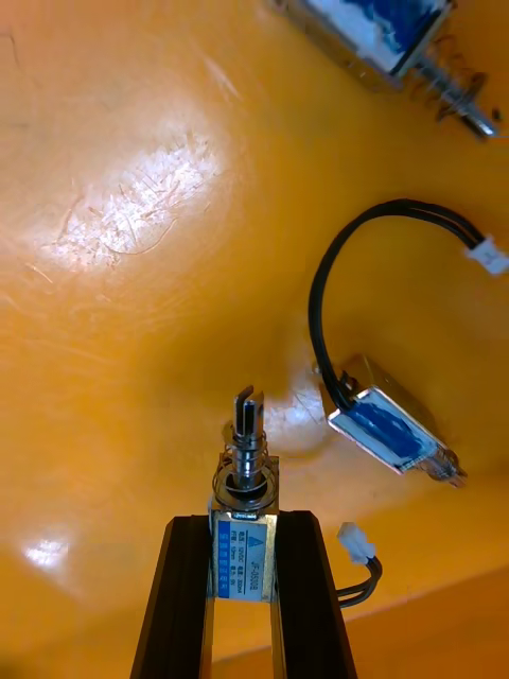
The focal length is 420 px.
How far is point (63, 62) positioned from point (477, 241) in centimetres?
9.3

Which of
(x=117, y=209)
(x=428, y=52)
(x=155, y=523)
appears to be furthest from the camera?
(x=155, y=523)

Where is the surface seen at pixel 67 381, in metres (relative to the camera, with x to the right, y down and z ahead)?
(-0.050, 0.015, 0.116)

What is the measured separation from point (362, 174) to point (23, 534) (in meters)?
0.161

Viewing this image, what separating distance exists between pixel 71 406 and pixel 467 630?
15.7 cm

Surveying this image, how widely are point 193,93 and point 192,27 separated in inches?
0.43

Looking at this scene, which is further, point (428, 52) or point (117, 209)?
point (117, 209)

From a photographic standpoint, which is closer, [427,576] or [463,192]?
[463,192]

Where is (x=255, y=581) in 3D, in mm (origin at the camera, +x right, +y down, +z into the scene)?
(2, 59, 96)

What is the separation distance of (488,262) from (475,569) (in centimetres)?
12.5

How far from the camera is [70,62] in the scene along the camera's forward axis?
80mm

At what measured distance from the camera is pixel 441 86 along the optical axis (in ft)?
0.241

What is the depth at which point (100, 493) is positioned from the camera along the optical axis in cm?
13.8

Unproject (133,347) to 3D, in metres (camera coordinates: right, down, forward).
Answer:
(-0.030, 0.005, 0.111)

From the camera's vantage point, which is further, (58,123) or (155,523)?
(155,523)

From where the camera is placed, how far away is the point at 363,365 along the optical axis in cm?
10.6

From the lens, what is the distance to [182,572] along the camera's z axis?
83 mm

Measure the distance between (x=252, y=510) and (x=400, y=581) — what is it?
10.5 centimetres

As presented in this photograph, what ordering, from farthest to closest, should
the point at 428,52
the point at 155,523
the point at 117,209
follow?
the point at 155,523 > the point at 117,209 > the point at 428,52

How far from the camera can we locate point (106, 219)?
95 millimetres

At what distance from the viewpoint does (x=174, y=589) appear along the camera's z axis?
7.9 cm

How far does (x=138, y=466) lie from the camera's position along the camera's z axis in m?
0.131

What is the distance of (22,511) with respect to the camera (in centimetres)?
14.3
